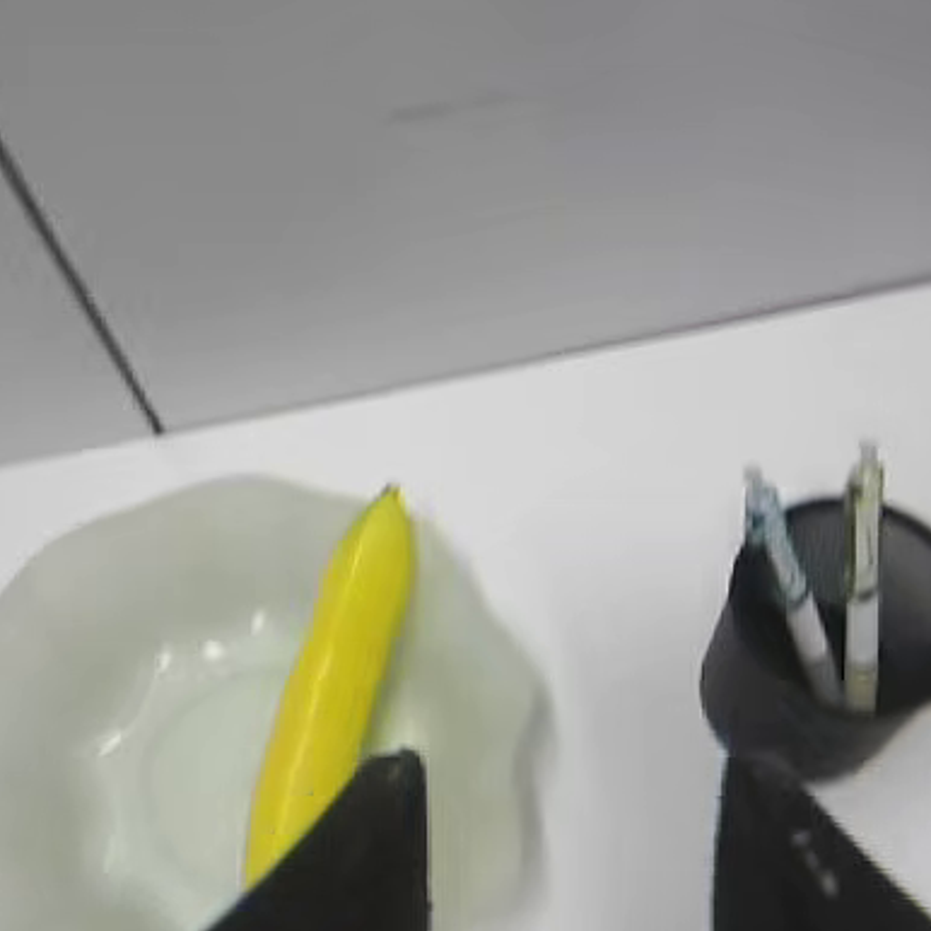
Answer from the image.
(1) how far to the banana near (336, 671) from the fingertips
Report lengths in centimetres. Roughly is fine. Say it as you would aloud.
Solution: Thirty-two centimetres
(2) Which way, and how far, should the hand shift sideways to be centered on the plate near (39, 782)? Report lengths in centimetres. Roughly is fine. Say it as you would aloud.
Solution: Left: nineteen centimetres
(3) Is the plate near (39, 782) still farther away than 50 centimetres along the line the tool tip is pointing? Return a boolean.
Solution: False
